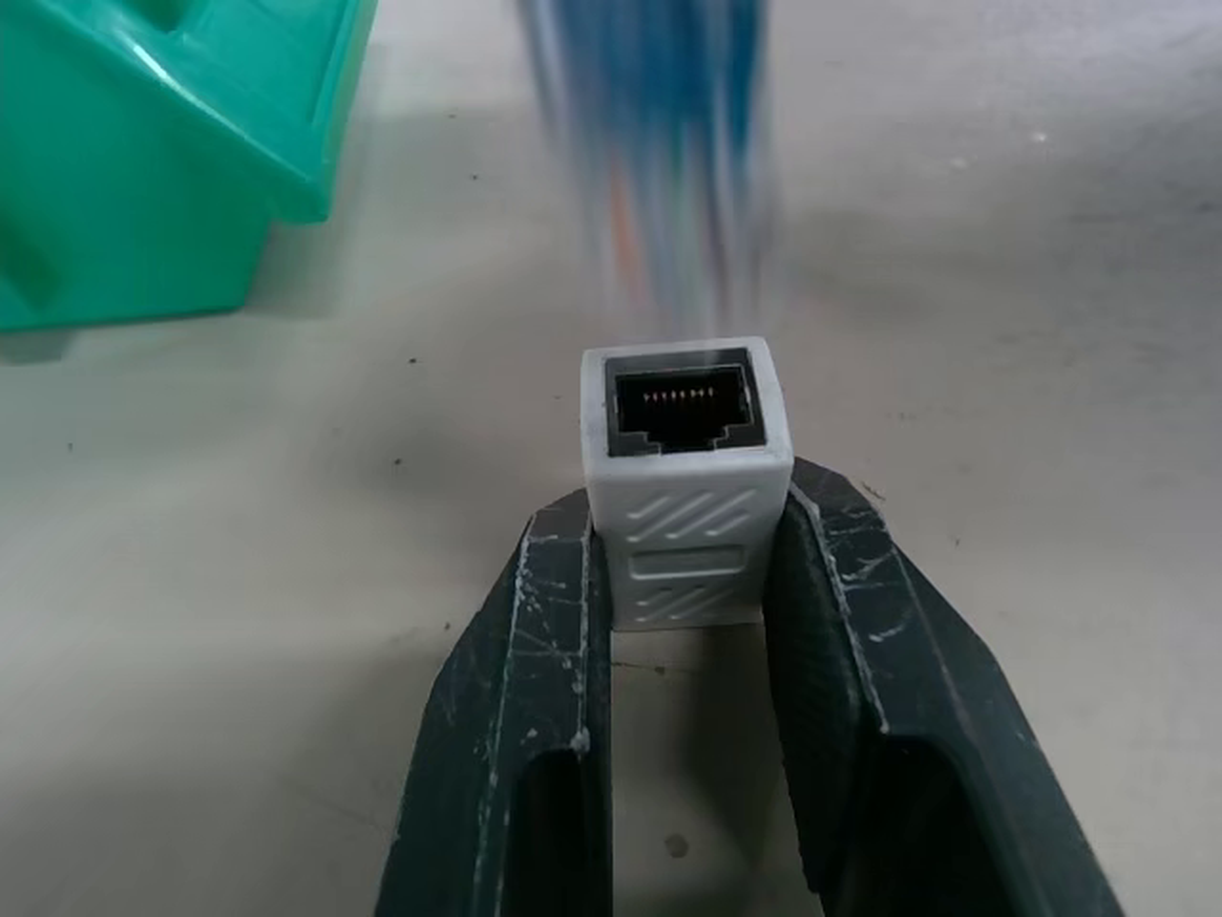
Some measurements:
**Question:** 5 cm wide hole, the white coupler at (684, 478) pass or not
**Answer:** yes

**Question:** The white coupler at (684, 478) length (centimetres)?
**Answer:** 3.5

